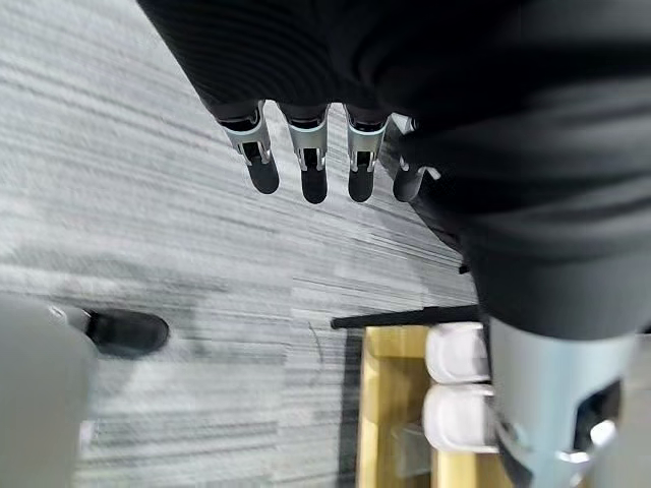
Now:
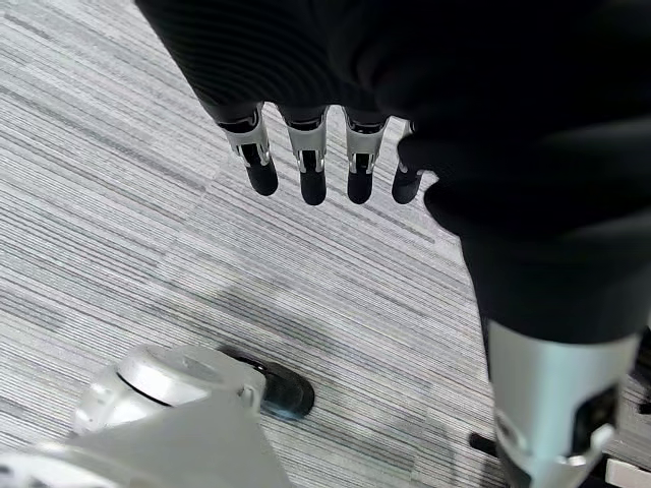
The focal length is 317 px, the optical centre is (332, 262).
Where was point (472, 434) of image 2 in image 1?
[334, 320]
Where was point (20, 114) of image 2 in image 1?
out of view
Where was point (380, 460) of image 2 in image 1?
[256, 365]
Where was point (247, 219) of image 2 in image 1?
[32, 158]
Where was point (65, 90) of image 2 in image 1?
out of view
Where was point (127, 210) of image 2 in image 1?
out of view
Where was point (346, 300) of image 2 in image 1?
[185, 229]
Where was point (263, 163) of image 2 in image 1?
on the gripper
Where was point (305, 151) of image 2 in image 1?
on the gripper
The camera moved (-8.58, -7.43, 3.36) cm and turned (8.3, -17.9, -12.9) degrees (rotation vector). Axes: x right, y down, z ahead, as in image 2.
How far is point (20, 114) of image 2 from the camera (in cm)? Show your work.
Same point in image 1: out of view, so can't triangulate
Depth ≈ 49.5 cm
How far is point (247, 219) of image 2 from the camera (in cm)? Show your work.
Same point in image 1: (32, 158)
Lens distortion: small
Without the rotation = (32, 158) rotated by (-8.3, 17.9, 12.9) degrees = (205, 181)
Parallax in x = 205 - 247 = -42 px
Pixels from centre = 205 - 332 = -127 px
Depth = (focal length * move right - pixels from centre * move ahead) / parallax = (317 * (-8.58) - (-127) * 3.36) / (-42) = (-2719.86 - (-426.72)) / (-42) = -2293.14 / (-42) = 54.6 cm
